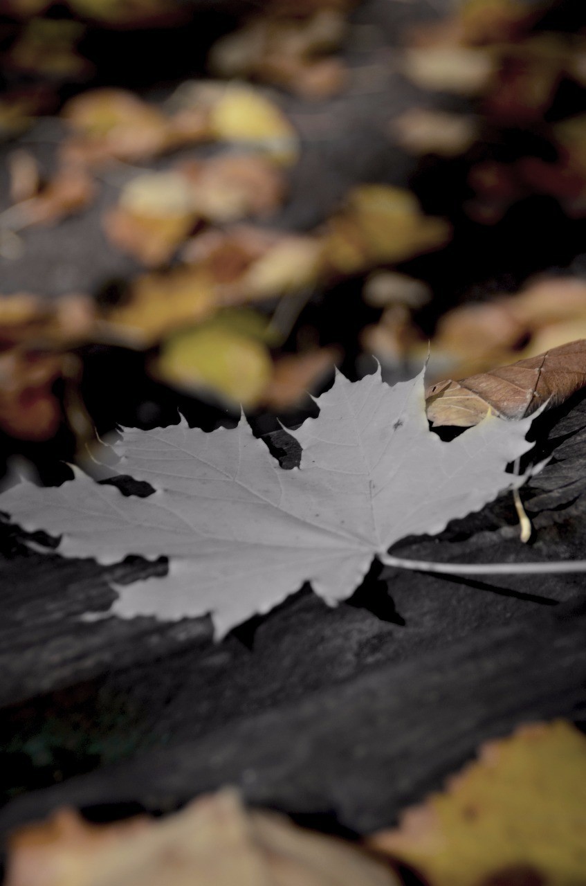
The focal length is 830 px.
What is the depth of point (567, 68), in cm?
43.8
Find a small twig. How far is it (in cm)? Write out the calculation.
Position in the image: (522, 509)
Edge pixels: (515, 459), (526, 543)
Apparent size = √((526 − 515)² + (543 − 459)²) = 85 px
Actual size ≈ 1.9 cm
Depth = focal length × actual size / apparent size = 830 × 1.9 / 85 = 18.6 cm
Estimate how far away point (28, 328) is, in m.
0.329
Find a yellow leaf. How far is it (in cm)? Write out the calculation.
Position in the image: (380, 228)
Edge pixels: (325, 238), (442, 219)
Apparent size = √((442 − 325)² + (238 − 219)²) = 119 px
Actual size ≈ 5.0 cm
Depth = focal length × actual size / apparent size = 830 × 5.0 / 119 = 34.9 cm
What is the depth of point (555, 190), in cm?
37.4
